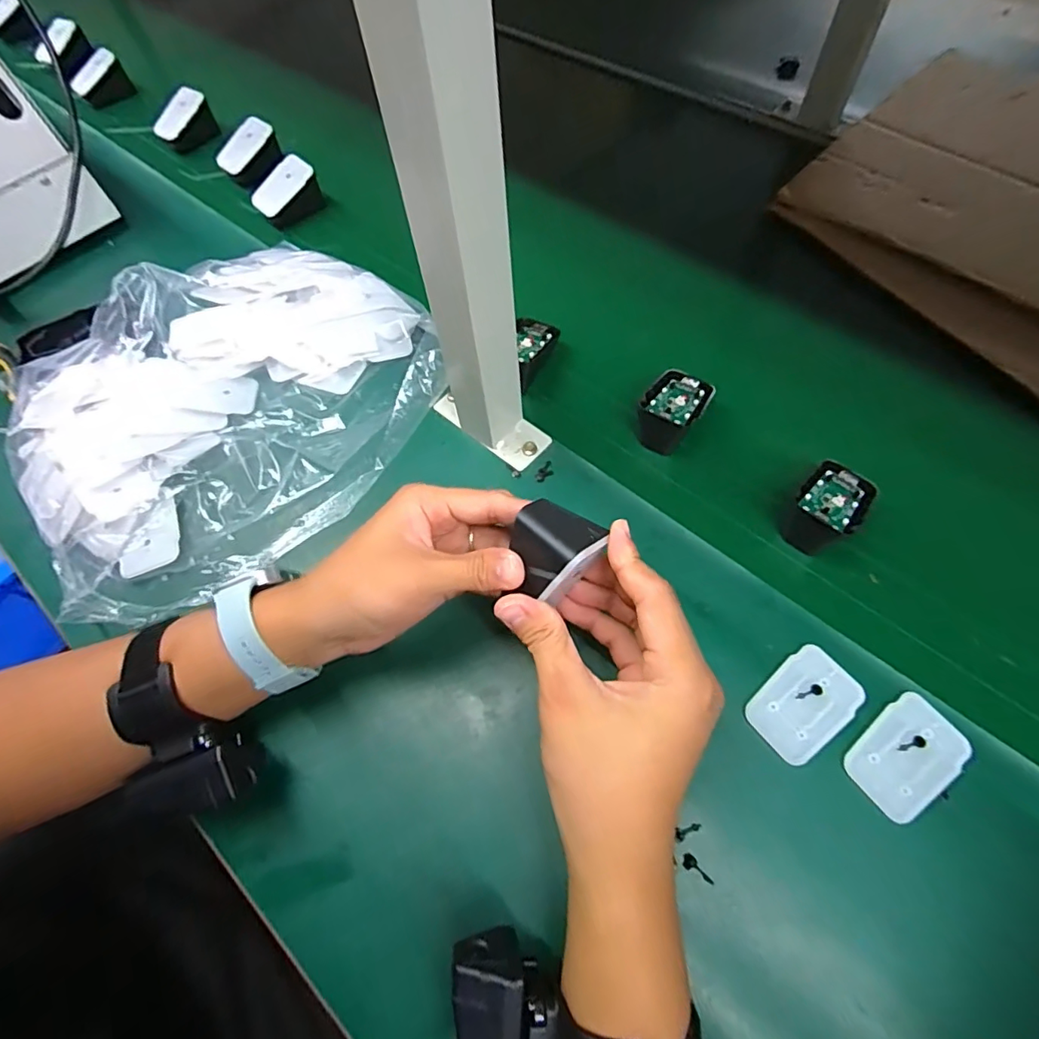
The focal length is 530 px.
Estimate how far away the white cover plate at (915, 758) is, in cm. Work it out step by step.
Endpoints: (945, 718), (867, 797)
True size ≈ 6.4 cm
Size in pixels = √((945 - 867)² + (797 - 718)²) = 111 px
Depth = focal length × true size / size in pixels = 530 × 6.4 / 111 = 30.6 cm
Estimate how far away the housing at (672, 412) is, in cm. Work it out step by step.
Endpoints: (694, 377), (642, 445)
True size ≈ 6.9 cm
Size in pixels = √((694 - 642)² + (445 - 377)²) = 86 px
Depth = focal length × true size / size in pixels = 530 × 6.9 / 86 = 42.5 cm
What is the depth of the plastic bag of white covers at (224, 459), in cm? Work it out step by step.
Endpoints: (16, 387), (445, 387)
True size ≈ 34.2 cm
Size in pixels = 445 - 16 = 429 px
Depth = focal length × true size / size in pixels = 530 × 34.2 / 429 = 42.3 cm
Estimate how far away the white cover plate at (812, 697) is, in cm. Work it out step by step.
Endpoints: (766, 743), (842, 668)
True size ≈ 6.5 cm
Size in pixels = √((842 - 766)² + (743 - 668)²) = 107 px
Depth = focal length × true size / size in pixels = 530 × 6.5 / 107 = 32.2 cm
